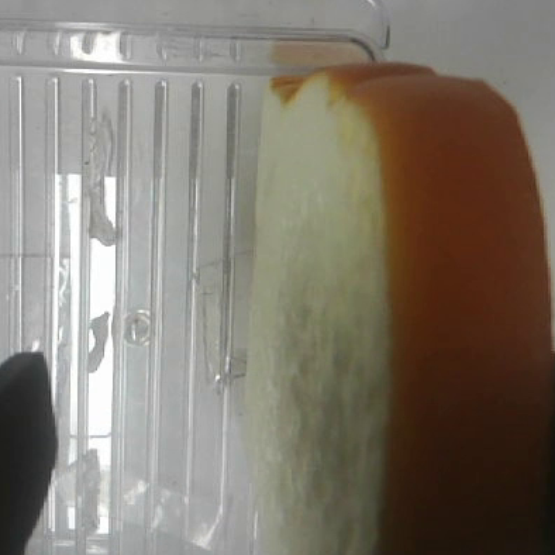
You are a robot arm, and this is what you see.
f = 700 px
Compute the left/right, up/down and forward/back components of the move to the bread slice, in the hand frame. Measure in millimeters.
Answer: right 14 mm, then up 28 mm, then back 37 mm
